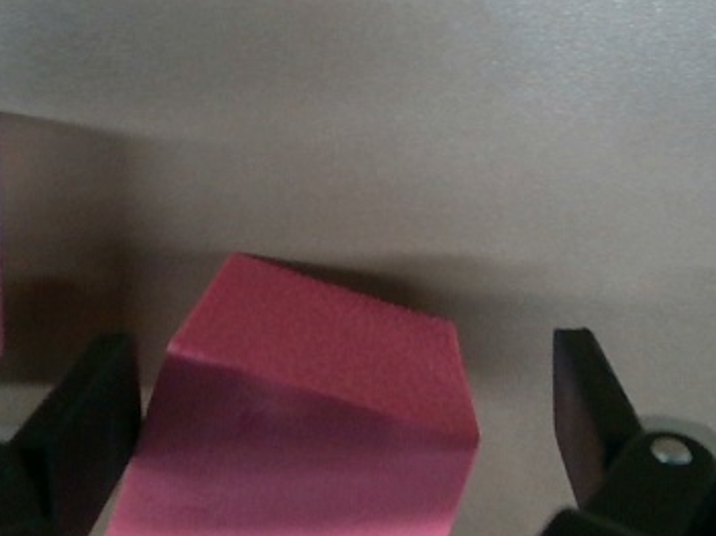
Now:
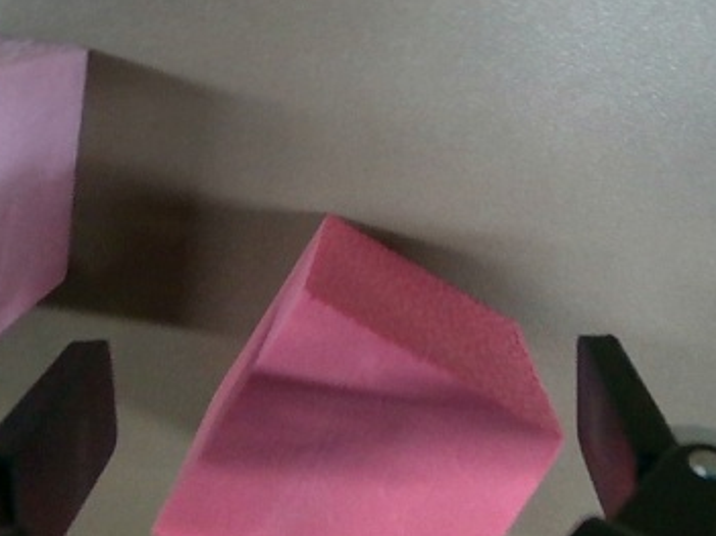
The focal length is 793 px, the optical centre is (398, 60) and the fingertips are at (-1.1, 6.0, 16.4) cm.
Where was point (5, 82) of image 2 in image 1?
out of view
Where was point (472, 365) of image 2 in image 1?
[375, 383]
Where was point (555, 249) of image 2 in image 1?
[507, 252]
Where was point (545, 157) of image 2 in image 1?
[482, 159]
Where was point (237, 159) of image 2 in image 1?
[166, 204]
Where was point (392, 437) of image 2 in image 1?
[298, 463]
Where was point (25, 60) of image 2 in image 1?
out of view
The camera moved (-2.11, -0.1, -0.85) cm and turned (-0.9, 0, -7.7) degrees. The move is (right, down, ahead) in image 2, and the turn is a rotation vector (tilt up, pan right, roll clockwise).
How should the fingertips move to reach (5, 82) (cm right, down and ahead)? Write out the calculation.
In image 1: out of view, so can't triangulate
Depth by eye: about 16.5 cm
Right of the camera = (x - centre x) * depth / focal length = (5 - 398) * 16.5 / 793 = -8.2 cm
Down from the camera = (y - centre y) * depth / focal length = (82 - 60) * 16.5 / 793 = 0.5 cm
From the fingertips = (right, down, depth) - fingertips = (-8.2, 0.5, 16.5) - (-1.1, 6.0, 16.4) = (-7.1, -5.5, 0.1) cm
Between the fingers? no
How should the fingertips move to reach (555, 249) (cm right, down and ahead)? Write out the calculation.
In image 1: (507, 252)
Lens distortion: small
Corrected for the turn = (507, 252) rotated by (0.9, 0, 7.7) degrees = (481, 252)
Disparity in x = 481 - 555 = -74 px
Pixels from centre = 481 - 398 = 83 px
Depth = (focal length * move right - pixels from centre * move ahead) / disparity = (793 * (-2.11) - 83 * (-0.85)) / (-74) = (-1673.23 - (-70.55)) / (-74) = -1602.68 / (-74) = 21.7 cm
Right of the camera = (x - centre x) * depth / focal length = (555 - 398) * 21.7 / 793 = 4.3 cm
Down from the camera = (y - centre y) * depth / focal length = (249 - 60) * 21.7 / 793 = 5.2 cm
From the fingertips = (right, down, depth) - fingertips = (4.3, 5.2, 21.7) - (-1.1, 6.0, 16.4) = (5.4, -0.8, 5.3) cm
Between the fingers? no
